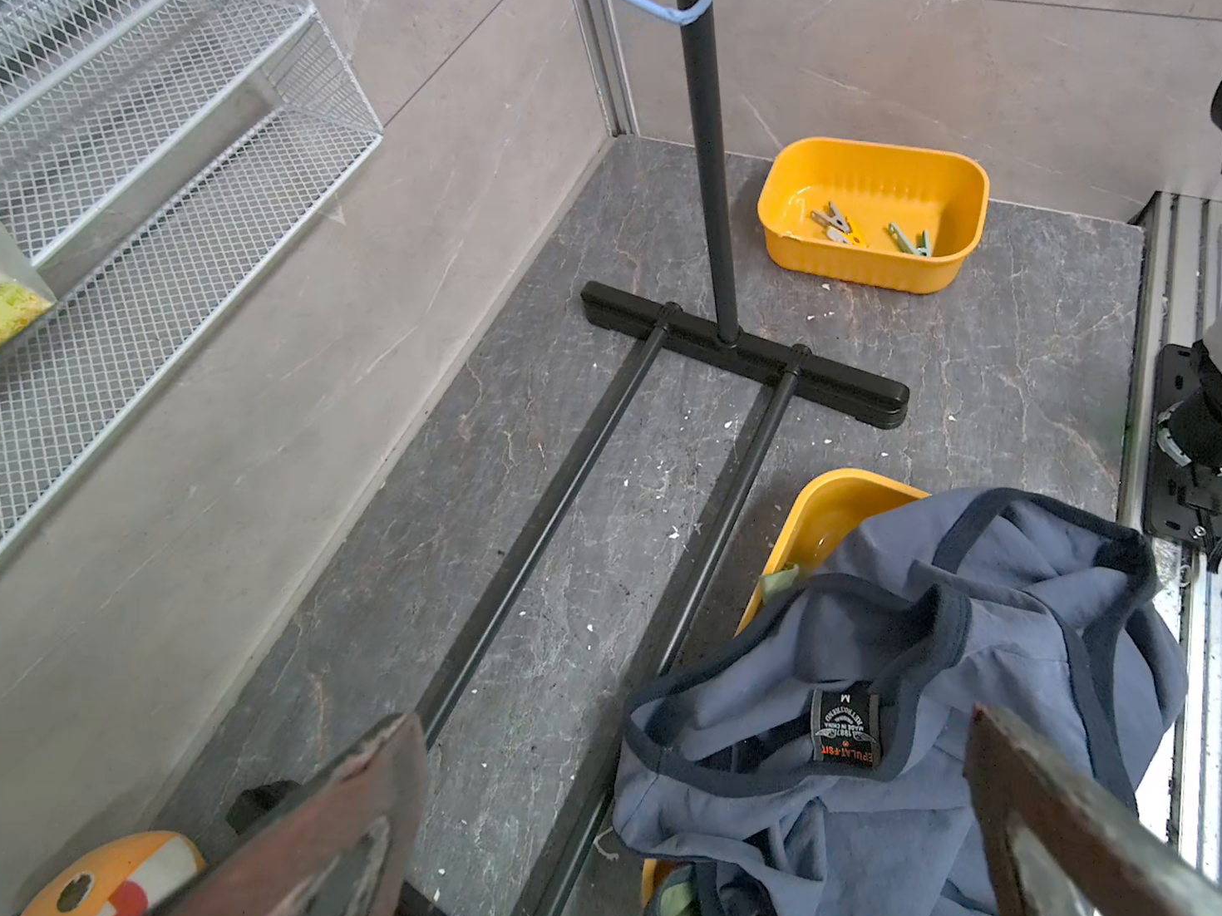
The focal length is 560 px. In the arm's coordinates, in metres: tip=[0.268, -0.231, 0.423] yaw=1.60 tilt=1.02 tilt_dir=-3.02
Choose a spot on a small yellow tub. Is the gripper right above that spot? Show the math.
Small yellow tub: pixel (845, 494)
Where the gripper would land: (763, 778)
Offset right in the picture ≈ 0.084 m
Offset up in the picture ≈ 0.205 m
Picture right, in the arm's axes = (cos(yaw), sin(yaw)) = (cos(1.60), sin(1.60)) = (-0.029, 1.000)
Picture up, in the arm's axes = (-sin(yaw), cos(yaw)) = (-1.000, -0.029)
Move = offset right · picture right + offset up · picture up = 0.084 · (-0.029, 1.000) + 0.205 · (-1.000, -0.029) = (-0.207, 0.078) m
New position = tip + move = (0.268, -0.231) + (-0.207, 0.078) = (0.061, -0.153) m
Distance to move = √((-0.207)² + 0.078²) = 0.221 m
Lined up (within 0.02 m)? 0.221 ≥ 0.02, so no
